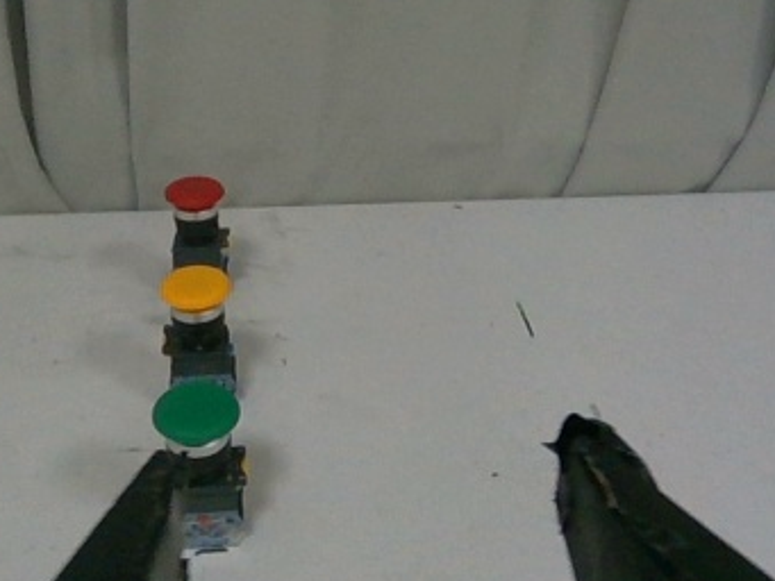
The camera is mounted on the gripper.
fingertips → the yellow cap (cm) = 38.2
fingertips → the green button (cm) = 30.1
